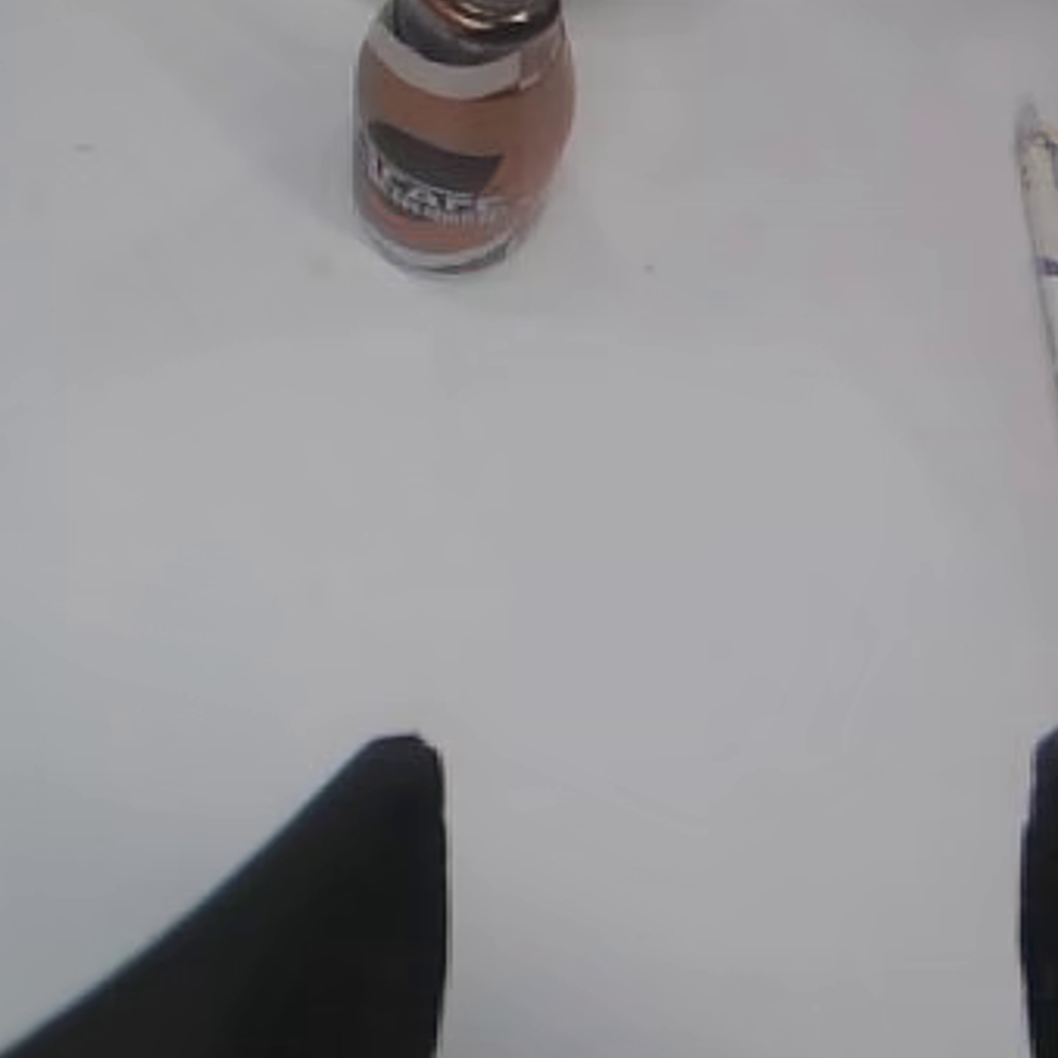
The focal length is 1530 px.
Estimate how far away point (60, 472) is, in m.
0.43
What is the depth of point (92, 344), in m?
0.44
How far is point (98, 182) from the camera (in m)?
0.45
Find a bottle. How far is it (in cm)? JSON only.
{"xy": [463, 82], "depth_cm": 36.4}
